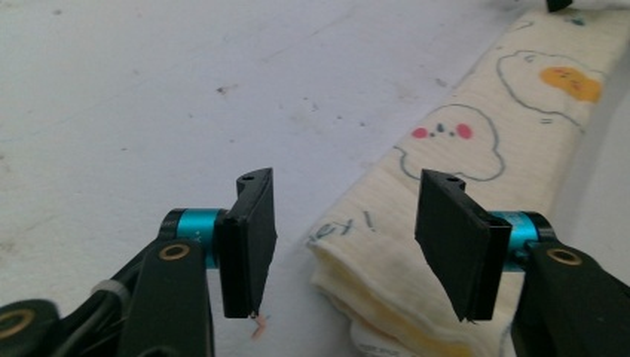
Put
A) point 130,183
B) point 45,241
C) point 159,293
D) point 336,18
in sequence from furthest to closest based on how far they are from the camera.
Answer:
point 336,18 → point 130,183 → point 45,241 → point 159,293

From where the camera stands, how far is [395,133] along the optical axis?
187mm

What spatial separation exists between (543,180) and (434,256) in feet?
0.317

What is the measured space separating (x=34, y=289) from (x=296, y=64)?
0.182 meters

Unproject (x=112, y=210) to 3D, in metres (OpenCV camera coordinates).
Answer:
(-0.089, 0.015, 0.141)

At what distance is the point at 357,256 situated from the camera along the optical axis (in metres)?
0.103

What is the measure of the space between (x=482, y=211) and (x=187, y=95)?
0.173 m

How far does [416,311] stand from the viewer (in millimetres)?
93

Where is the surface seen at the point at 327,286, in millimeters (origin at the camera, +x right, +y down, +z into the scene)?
(5, 42, 123)

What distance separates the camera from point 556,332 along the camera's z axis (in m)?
0.054

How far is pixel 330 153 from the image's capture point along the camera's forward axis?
0.565 ft

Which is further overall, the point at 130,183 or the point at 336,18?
the point at 336,18

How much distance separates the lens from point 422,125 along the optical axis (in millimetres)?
166

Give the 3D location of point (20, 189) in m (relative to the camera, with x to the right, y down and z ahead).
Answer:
(-0.133, 0.005, 0.144)

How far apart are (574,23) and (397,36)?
0.435 feet

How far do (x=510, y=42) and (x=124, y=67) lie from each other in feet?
0.850

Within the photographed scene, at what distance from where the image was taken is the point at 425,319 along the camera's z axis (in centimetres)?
9.1

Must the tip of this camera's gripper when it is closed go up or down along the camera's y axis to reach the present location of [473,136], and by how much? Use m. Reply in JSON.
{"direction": "up", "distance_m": 0.028}

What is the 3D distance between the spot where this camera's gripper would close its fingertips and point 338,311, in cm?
4.5

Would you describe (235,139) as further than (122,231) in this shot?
Yes

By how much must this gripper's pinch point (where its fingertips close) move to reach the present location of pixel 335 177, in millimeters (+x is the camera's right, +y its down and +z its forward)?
(0, -7, 50)

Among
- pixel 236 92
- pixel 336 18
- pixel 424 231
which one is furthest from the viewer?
pixel 336 18

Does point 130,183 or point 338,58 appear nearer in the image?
point 130,183

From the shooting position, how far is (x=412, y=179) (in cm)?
13.6

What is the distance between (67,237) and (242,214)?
0.342 feet

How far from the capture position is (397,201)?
4.85 inches

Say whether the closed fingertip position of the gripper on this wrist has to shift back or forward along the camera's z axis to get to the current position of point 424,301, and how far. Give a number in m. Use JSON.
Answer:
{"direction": "back", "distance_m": 0.020}
